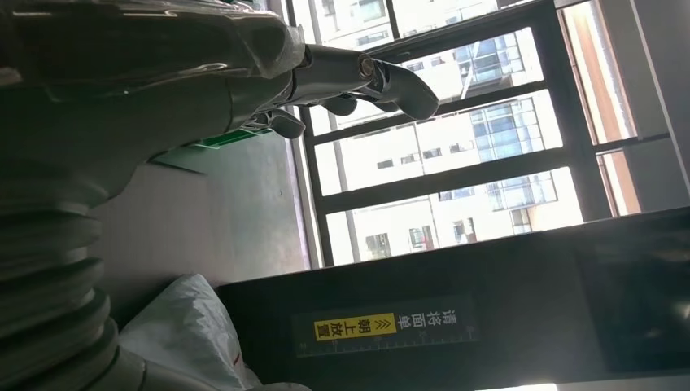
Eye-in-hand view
> depth of the point at (537, 362)
No need to be exact.
35 cm
> Looking at this photo, what's the depth of the point at (307, 283)? No need to be exact.
42 cm
> How far from the camera would you say the point at (247, 309) is? No need to be exact.
44 cm
> The point at (530, 315) — depth? No need to be exact.
36 cm
